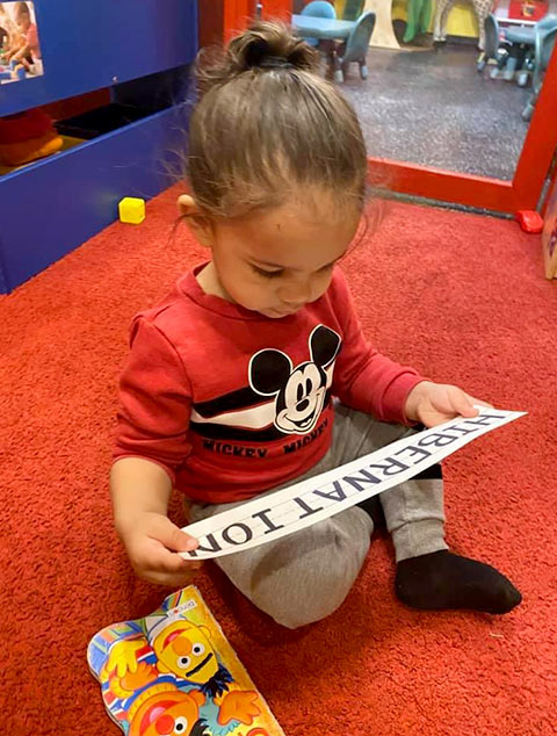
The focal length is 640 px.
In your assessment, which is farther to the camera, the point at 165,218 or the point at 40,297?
the point at 165,218

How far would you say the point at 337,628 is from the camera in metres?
0.69

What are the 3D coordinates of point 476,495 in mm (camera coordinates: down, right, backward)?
(170, 265, -859)

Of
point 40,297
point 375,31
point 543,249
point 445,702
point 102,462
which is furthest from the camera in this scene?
point 375,31

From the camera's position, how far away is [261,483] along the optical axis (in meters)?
0.67

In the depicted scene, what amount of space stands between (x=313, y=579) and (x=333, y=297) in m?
0.29

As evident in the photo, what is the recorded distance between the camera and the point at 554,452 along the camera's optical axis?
0.94 m

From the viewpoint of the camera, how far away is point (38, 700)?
0.61 meters

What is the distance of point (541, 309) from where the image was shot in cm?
127

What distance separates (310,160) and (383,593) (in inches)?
19.3

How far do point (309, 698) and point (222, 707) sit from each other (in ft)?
0.29

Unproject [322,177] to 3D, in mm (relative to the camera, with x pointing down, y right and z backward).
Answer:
(-148, 34, -498)

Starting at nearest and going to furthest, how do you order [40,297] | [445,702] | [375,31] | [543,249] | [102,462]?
[445,702], [102,462], [40,297], [543,249], [375,31]

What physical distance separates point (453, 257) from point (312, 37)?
666 millimetres

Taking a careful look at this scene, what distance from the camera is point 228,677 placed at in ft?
2.03

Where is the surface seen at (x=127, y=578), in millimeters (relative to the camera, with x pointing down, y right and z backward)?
(236, -170, -720)

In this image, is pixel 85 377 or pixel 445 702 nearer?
pixel 445 702

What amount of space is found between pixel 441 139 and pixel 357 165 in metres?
1.66

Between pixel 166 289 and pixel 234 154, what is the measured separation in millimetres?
765

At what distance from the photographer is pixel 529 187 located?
163cm

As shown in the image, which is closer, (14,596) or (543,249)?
(14,596)

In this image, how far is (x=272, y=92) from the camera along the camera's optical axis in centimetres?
51

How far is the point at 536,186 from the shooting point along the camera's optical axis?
1618 millimetres
